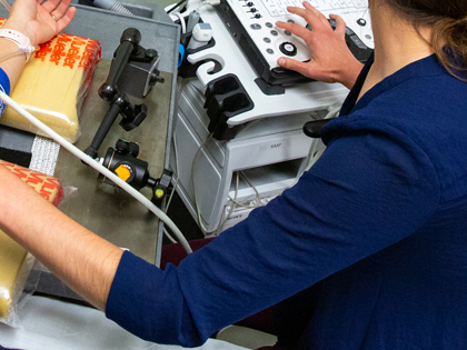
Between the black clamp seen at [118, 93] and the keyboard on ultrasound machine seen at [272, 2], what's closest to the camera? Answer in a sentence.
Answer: Of the black clamp seen at [118, 93] and the keyboard on ultrasound machine seen at [272, 2], the camera is closer to the black clamp.
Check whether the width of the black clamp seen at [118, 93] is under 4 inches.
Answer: yes
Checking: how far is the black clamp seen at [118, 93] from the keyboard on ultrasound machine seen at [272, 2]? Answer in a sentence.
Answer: Going straight from the black clamp seen at [118, 93] to the keyboard on ultrasound machine seen at [272, 2] covers 49.8 centimeters.
